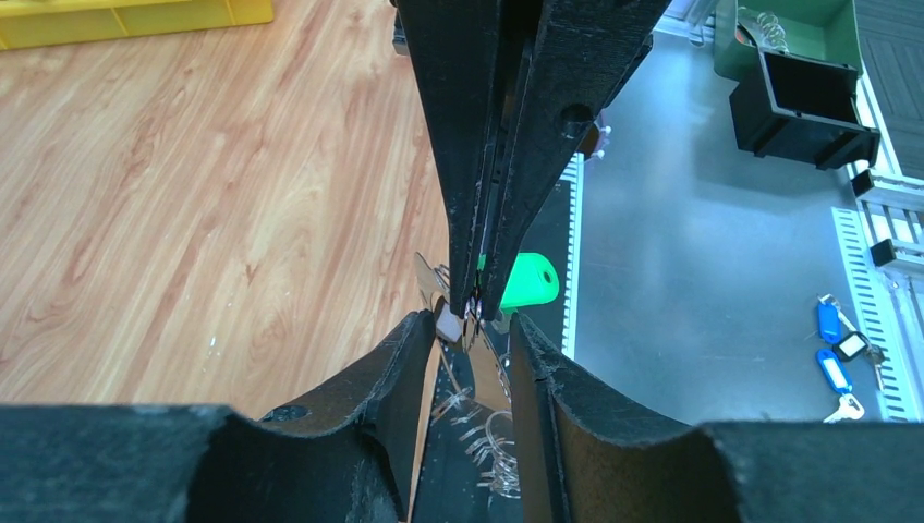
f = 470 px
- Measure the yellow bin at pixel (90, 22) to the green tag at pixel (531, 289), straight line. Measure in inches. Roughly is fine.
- 26 inches
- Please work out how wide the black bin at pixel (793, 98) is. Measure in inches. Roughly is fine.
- 7 inches
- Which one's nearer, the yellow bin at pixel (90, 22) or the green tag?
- the green tag
